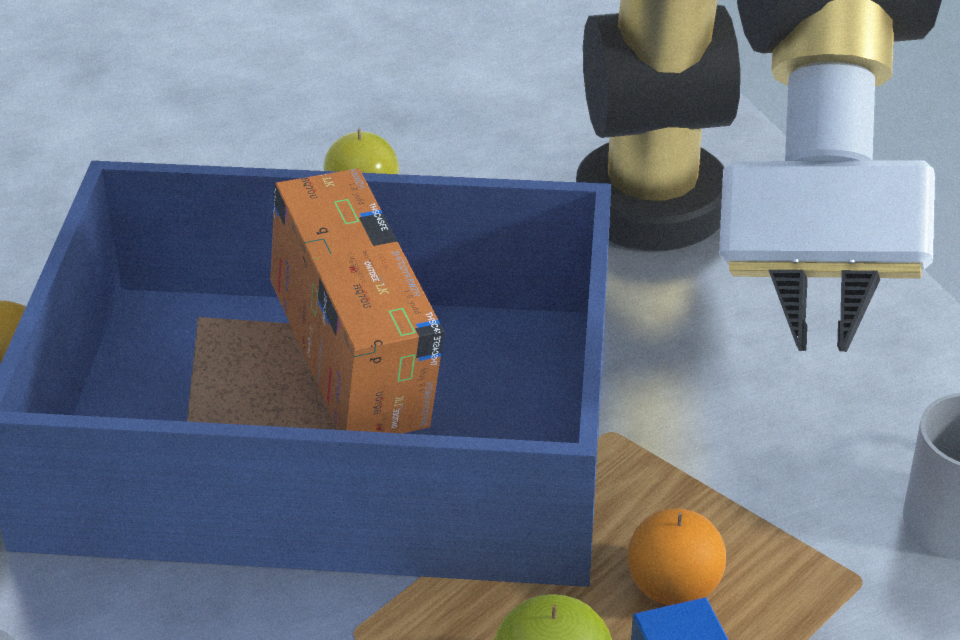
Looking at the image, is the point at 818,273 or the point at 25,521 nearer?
the point at 818,273

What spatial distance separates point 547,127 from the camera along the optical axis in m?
1.67

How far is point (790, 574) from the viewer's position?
4.084ft

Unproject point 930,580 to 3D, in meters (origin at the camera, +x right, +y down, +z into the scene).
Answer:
(0.303, 0.175, 1.241)

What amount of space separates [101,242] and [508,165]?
1.263 feet

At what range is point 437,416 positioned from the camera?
1.37m

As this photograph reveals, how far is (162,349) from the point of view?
142.8 cm

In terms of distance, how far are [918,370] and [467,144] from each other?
0.47 metres

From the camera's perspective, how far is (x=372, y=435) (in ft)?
3.86

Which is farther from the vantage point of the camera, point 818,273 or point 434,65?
point 434,65

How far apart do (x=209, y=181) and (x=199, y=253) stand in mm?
71

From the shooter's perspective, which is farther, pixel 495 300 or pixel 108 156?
pixel 108 156

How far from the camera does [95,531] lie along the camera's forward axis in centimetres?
124.6

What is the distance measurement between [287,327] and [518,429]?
191 mm

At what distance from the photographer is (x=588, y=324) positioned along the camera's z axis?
4.145 feet

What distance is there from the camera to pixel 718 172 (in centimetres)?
155.5

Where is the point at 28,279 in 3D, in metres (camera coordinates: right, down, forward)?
(-0.368, -0.033, 1.504)

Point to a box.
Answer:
(354,304)
